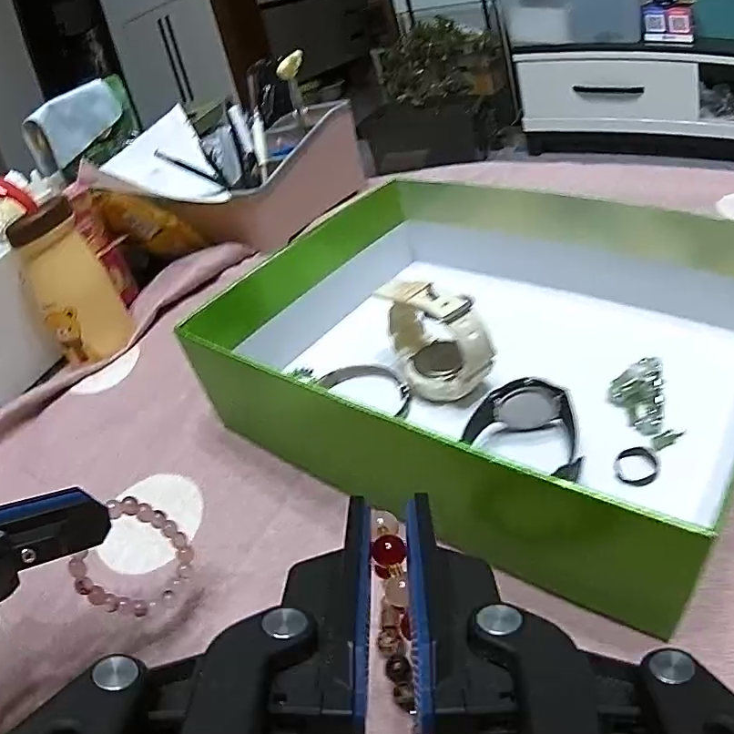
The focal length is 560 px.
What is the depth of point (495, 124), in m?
1.892
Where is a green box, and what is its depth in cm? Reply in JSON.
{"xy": [625, 560], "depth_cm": 16.1}
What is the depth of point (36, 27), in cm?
271.1
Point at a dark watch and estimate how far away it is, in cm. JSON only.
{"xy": [528, 404], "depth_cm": 26.5}
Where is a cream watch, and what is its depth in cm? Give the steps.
Position in the image: (443, 367)
Opposite edges: (421, 282), (460, 399)
Span in pixels = sqrt((460 - 421)^2 + (399 - 282)^2) = 123 px
Physical span ≈ 6.5 cm
Depth = focal length * physical span / span in pixels = 560 * 6.5 / 123 = 29.6 cm
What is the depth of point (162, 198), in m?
0.487
